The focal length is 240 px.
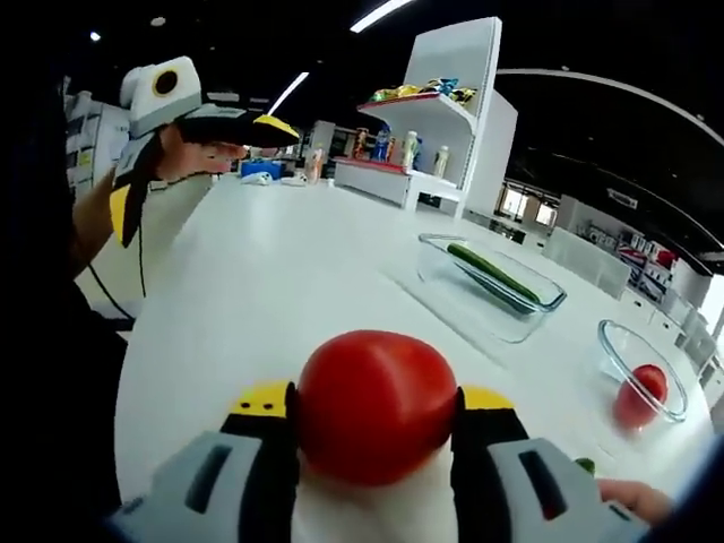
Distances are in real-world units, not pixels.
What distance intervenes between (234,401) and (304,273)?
0.180 metres

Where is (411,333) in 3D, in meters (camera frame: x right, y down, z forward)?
(0.031, 0.055, 0.209)

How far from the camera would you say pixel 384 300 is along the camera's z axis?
25.3 cm

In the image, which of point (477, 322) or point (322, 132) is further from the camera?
point (322, 132)

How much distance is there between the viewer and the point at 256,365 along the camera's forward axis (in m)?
0.134

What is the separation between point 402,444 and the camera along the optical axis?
0.205ft

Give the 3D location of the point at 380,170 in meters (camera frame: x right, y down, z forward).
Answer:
(0.017, -0.466, 1.019)

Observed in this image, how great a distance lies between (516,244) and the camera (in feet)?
2.846

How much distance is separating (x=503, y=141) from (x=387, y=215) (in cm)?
317.0

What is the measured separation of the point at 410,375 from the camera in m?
0.077

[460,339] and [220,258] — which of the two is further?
[220,258]

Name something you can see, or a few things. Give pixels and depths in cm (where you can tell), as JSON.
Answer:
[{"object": "red tomato", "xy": [377, 404], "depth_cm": 6.8}, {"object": "round glass bowl", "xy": [640, 369]}, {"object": "rectangular clear container", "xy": [489, 283]}, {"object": "white table", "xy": [260, 294], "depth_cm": 20.8}]

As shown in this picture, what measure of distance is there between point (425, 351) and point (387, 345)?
0.055 feet

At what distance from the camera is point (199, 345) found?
0.428 feet

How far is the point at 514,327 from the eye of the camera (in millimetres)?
251

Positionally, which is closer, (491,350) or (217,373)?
(217,373)

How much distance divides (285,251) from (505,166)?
368.0 centimetres

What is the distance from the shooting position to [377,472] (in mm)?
60
